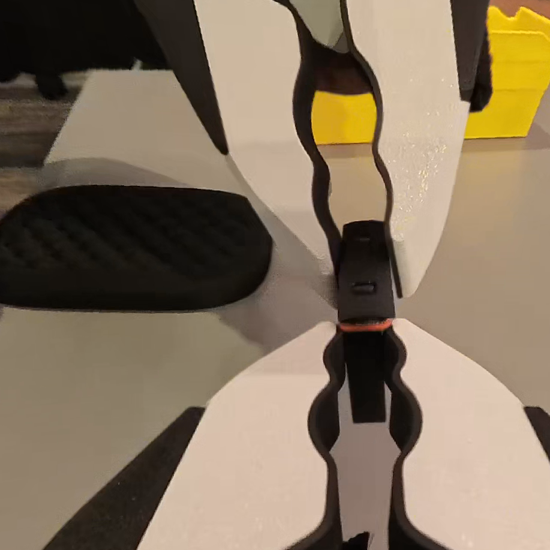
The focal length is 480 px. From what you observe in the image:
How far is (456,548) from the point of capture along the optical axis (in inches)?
2.31

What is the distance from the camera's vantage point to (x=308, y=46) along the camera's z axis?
0.145 m

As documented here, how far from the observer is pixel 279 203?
5.78 inches

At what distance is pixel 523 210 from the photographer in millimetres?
404

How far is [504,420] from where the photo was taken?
8.1 centimetres

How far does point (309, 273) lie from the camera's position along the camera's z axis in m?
0.152

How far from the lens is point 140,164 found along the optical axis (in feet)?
1.599

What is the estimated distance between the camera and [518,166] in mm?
475

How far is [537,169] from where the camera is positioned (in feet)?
1.542
